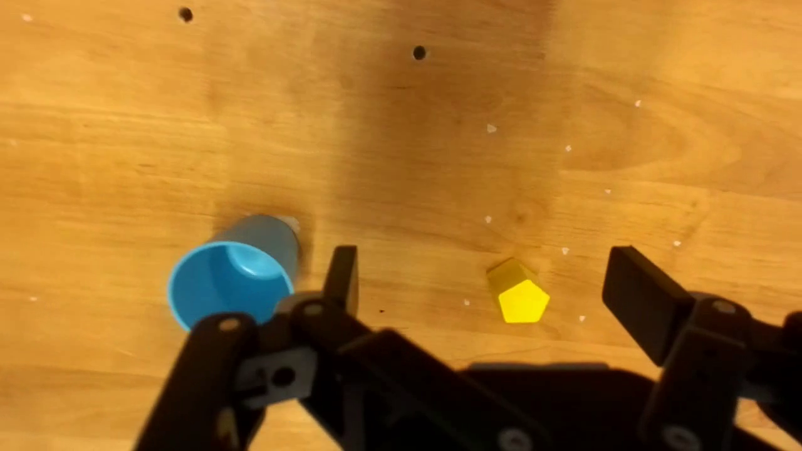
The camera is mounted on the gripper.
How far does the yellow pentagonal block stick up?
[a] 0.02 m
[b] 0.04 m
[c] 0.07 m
[b] 0.04 m
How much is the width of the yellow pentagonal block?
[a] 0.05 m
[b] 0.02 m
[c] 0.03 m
[c] 0.03 m
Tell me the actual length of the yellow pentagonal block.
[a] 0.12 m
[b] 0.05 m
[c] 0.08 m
[b] 0.05 m
